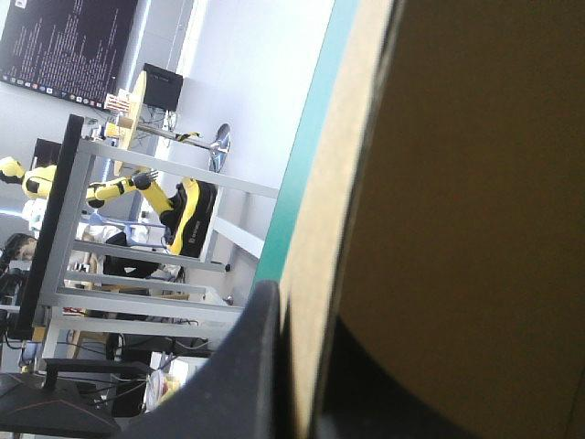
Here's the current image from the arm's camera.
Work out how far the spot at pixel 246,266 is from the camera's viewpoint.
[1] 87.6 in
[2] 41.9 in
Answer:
1
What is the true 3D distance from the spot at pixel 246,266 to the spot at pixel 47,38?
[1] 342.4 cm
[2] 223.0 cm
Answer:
1
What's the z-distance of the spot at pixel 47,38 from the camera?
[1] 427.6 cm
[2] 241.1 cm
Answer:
1
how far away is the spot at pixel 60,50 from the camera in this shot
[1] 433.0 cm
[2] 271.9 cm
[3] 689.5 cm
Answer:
1
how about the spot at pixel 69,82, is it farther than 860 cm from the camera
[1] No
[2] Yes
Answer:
1
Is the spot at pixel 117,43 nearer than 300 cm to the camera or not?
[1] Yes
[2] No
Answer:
2
